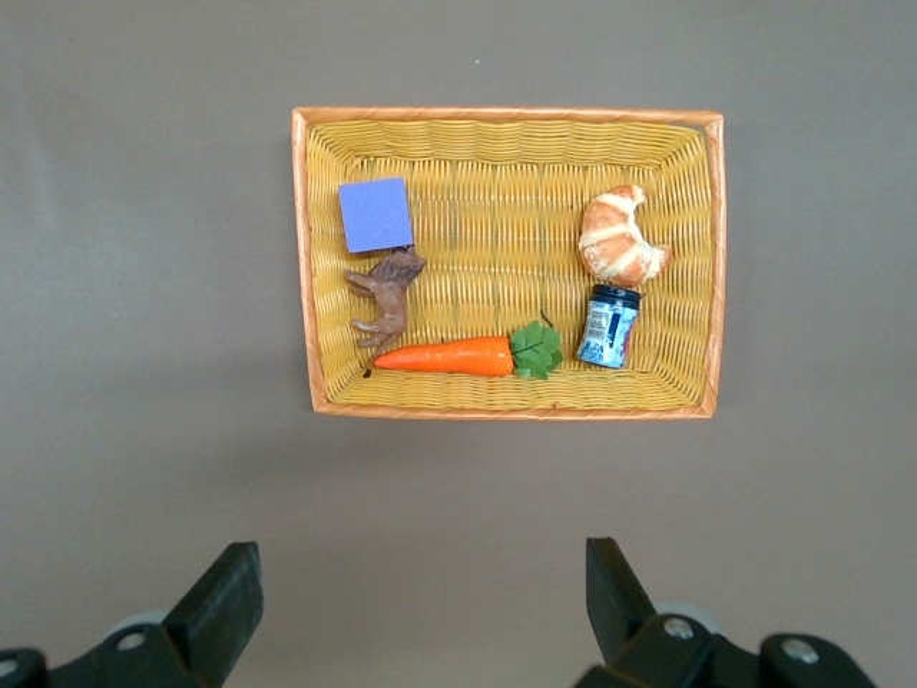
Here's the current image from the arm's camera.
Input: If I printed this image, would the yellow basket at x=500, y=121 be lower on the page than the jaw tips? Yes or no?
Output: no
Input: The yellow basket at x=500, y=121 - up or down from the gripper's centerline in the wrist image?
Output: up
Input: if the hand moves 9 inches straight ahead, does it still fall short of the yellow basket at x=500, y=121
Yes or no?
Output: yes
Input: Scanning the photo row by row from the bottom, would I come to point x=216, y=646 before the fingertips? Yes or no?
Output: yes
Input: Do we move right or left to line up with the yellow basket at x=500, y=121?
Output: right
